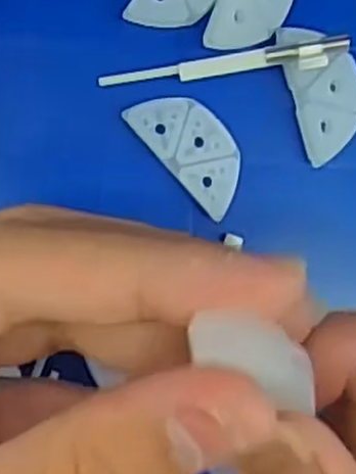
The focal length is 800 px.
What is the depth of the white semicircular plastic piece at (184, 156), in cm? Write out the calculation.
Endpoints: (127, 108), (224, 216)
Real span ~ 4.1 cm
Apparent span = sqrt((224 - 127)**2 + (216 - 108)**2) = 145 px
Distance from the camera = focal length * real span / apparent span = 800 * 4.1 / 145 = 22.6 cm
